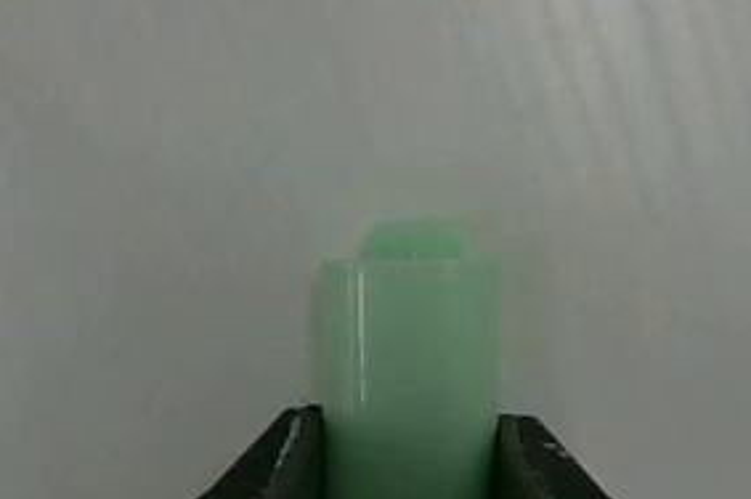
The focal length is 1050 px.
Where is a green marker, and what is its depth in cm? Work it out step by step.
Pixel: (412, 306)
Opposite edges: (322, 386), (497, 386)
Size in pixels = 497 - 322 = 175 px
True size ≈ 2.3 cm
Distance from the camera = focal length * true size / size in pixels = 1050 * 2.3 / 175 = 13.8 cm
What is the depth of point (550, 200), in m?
0.15
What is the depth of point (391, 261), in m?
0.13
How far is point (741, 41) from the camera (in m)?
0.15
